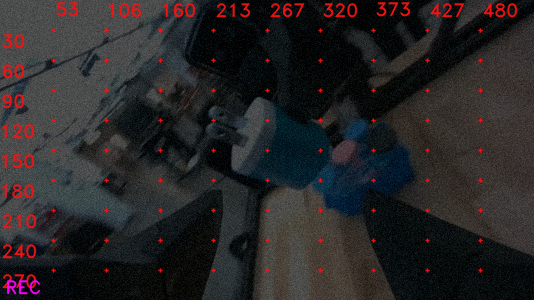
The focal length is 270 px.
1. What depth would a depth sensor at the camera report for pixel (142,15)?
462.1 centimetres.
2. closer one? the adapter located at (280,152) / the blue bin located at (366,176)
The adapter.
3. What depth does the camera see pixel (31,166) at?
449.9 centimetres.
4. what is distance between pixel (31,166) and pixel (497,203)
598.8 centimetres.
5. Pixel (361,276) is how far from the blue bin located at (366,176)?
14.5 centimetres.
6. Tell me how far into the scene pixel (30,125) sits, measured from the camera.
407.5 centimetres.
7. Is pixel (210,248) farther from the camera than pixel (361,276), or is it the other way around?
Pixel (361,276).
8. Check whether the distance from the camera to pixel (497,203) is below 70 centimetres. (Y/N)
Y.
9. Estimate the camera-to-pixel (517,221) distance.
29.3 centimetres.
